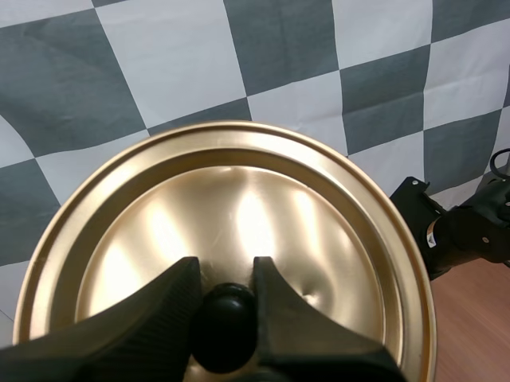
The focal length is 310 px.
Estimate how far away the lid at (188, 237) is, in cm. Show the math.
Physical size ≈ 16.1 cm
Opposite edges: (50, 223), (421, 261)
Apparent size = √((421 − 50)² + (261 − 223)²) = 373 px
Depth = focal length × physical size / apparent size = 310 × 16.1 / 373 = 13.4 cm
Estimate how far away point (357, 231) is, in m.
0.14
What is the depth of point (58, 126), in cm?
40.8
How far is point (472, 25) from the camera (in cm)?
50.2
